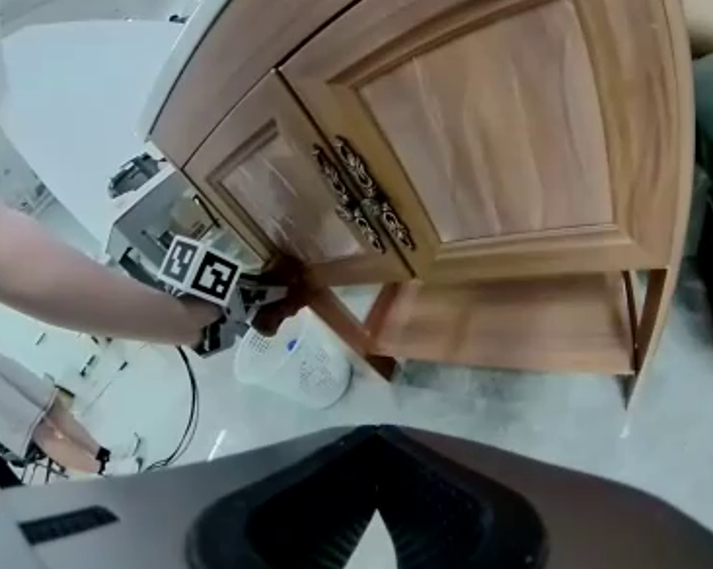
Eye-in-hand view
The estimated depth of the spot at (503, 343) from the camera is 19.1 in.
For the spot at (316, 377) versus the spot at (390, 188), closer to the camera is the spot at (390, 188).
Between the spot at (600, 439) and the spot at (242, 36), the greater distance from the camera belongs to the spot at (600, 439).
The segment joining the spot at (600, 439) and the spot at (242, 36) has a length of 29.2 in.
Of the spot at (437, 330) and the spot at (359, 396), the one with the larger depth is the spot at (359, 396).
